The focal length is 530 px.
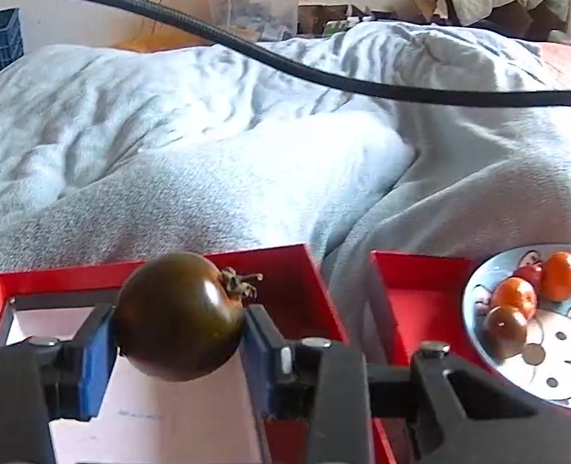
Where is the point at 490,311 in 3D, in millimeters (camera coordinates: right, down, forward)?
(160, 62, 390)

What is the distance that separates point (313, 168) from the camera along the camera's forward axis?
535 mm

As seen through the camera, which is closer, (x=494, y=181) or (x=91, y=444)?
(x=91, y=444)

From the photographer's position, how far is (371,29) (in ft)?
4.038

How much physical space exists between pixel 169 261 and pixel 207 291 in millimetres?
14

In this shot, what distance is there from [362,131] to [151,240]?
35.3 centimetres

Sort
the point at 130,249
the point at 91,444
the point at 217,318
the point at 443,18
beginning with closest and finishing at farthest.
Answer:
the point at 217,318 → the point at 91,444 → the point at 130,249 → the point at 443,18

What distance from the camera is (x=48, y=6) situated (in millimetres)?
1679

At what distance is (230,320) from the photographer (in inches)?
5.42

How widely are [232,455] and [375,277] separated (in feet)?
0.571

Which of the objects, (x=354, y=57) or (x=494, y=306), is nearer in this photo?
(x=494, y=306)

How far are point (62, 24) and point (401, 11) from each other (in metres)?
1.429

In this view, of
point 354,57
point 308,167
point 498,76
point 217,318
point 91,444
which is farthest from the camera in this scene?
point 354,57

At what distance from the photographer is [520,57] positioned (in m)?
1.195

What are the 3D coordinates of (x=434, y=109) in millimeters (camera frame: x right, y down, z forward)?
(238, -185, 803)

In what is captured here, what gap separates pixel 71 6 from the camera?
5.623 ft

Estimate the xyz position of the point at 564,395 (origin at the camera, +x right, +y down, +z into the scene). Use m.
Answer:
(0.211, 0.121, 0.345)

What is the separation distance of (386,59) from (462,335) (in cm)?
80.9

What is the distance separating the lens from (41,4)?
1.665 m

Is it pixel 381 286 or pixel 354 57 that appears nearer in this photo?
pixel 381 286

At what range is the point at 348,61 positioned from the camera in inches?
42.66

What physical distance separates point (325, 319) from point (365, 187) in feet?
0.956

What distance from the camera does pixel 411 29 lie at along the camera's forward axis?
1.258 meters
